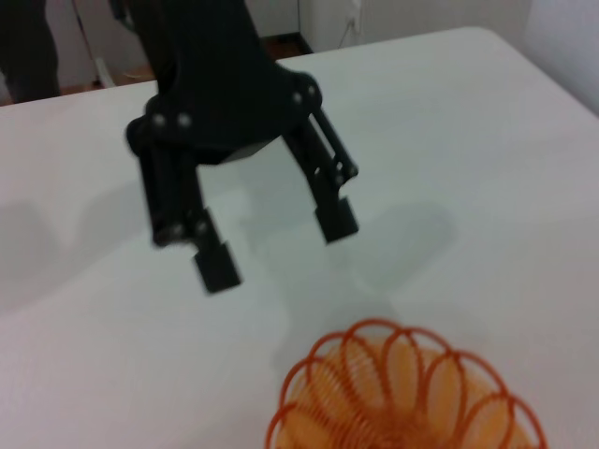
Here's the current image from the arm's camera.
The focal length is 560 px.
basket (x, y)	<402, 401>
